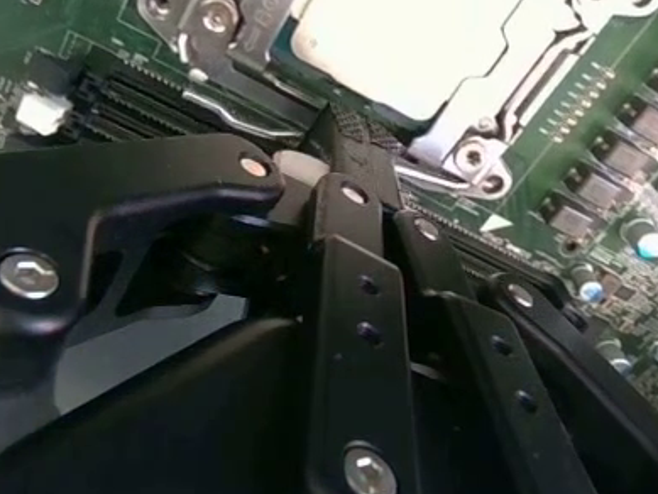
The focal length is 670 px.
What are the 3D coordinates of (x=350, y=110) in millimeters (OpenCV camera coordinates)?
(5, -32, 155)

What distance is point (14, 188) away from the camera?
0.08 m

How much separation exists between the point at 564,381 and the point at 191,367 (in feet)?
0.20

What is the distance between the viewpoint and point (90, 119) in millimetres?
152

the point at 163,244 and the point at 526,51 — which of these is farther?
the point at 526,51

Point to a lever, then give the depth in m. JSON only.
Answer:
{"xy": [207, 102], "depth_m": 0.157}

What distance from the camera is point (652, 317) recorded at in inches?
8.08

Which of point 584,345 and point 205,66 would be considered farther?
point 205,66

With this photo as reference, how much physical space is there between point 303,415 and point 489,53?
0.11 meters

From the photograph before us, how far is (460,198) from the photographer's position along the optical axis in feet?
0.58

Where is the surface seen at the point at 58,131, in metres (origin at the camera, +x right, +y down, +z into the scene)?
(-0.061, -0.026, 0.147)

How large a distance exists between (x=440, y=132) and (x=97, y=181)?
9.5 cm

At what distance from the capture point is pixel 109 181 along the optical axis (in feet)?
0.29

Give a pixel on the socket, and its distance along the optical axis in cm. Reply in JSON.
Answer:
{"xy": [205, 21], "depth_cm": 14.2}

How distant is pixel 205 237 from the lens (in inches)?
4.13

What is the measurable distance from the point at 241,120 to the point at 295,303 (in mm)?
78

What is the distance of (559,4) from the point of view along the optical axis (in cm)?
14.4

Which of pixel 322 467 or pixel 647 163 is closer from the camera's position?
pixel 322 467

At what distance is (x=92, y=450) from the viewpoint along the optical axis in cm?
6.1
